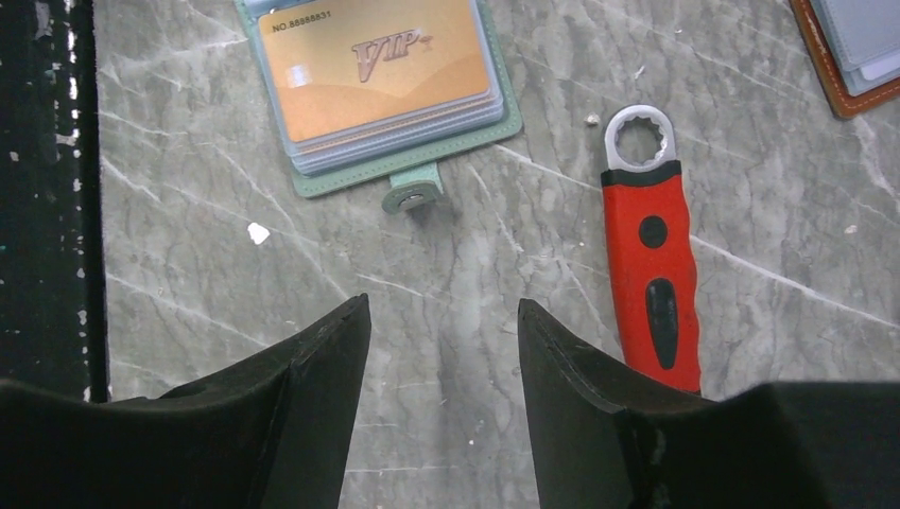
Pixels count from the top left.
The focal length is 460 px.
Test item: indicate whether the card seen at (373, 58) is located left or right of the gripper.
Pretty sure it's left.

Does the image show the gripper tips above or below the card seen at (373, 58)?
The gripper tips appear below the card seen at (373, 58) in the image.

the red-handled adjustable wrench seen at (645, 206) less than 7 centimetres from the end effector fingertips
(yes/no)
no

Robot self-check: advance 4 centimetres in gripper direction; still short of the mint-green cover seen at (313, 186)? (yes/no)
yes

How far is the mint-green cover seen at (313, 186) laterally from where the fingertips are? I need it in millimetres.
Estimate: 59 millimetres to the left.

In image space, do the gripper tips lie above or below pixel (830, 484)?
The gripper tips appear above pixel (830, 484) in the picture.

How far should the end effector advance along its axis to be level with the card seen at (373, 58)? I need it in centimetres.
10.0 centimetres from the fingertips.

